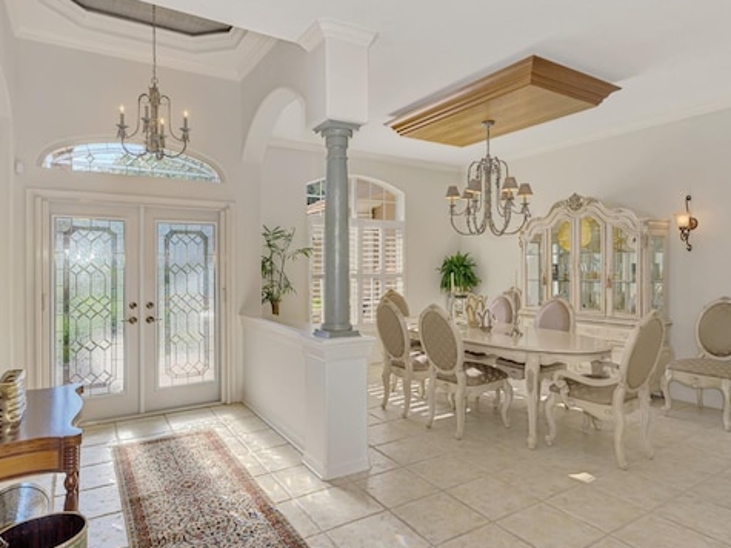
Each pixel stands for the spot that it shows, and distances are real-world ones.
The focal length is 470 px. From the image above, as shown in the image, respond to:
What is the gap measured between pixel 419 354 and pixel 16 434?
3390mm

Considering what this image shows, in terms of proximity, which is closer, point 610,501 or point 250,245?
point 610,501

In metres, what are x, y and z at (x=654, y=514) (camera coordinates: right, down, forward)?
(1.64, 1.36, 2.67)

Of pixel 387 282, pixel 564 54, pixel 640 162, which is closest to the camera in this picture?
pixel 564 54

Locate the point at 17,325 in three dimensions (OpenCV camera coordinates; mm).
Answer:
(-2810, 416, 3865)

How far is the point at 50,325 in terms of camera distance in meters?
4.09

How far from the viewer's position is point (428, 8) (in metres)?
2.85

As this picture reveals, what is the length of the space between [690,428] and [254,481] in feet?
12.0

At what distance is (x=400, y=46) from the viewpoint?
338cm

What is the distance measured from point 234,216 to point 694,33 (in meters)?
4.06

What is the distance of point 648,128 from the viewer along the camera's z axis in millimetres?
5146

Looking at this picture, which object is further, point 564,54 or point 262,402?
point 262,402

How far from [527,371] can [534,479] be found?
0.91 metres

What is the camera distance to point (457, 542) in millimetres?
2430

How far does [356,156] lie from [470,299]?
286 centimetres

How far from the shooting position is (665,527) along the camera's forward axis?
8.35 feet

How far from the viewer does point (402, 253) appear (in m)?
7.04

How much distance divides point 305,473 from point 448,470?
99cm

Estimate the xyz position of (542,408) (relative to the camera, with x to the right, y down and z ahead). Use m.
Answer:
(1.75, 1.33, 4.67)

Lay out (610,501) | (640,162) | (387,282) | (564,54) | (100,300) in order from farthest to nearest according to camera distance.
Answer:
(387,282) > (640,162) > (100,300) > (564,54) > (610,501)

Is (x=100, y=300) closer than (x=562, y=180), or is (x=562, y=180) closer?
(x=100, y=300)

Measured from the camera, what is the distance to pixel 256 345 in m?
4.54

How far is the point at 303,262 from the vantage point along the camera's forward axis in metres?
6.16
